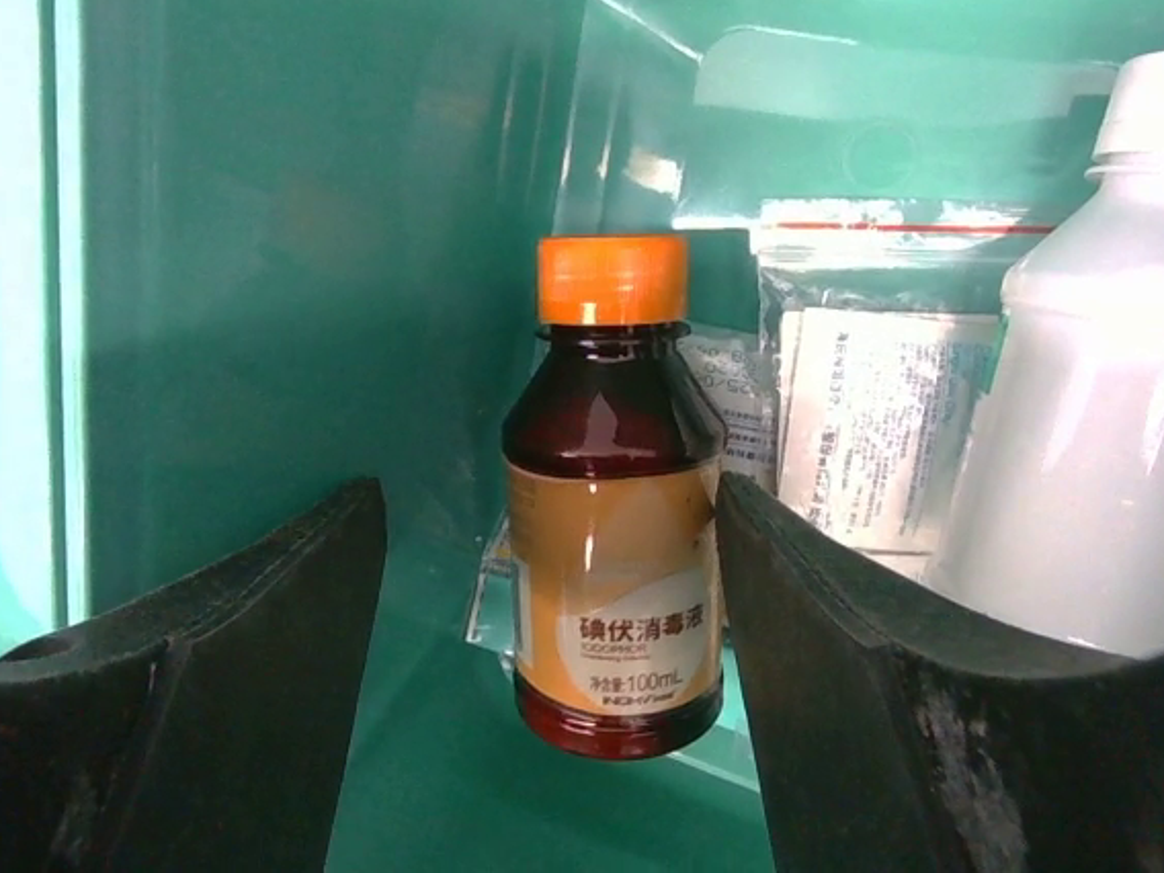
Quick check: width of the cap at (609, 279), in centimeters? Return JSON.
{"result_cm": 1.6}
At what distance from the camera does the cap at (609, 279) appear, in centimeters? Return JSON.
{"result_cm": 14.4}
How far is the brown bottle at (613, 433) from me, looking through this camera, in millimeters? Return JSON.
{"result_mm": 144}
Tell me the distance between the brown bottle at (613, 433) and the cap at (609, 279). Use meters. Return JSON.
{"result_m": 0.027}
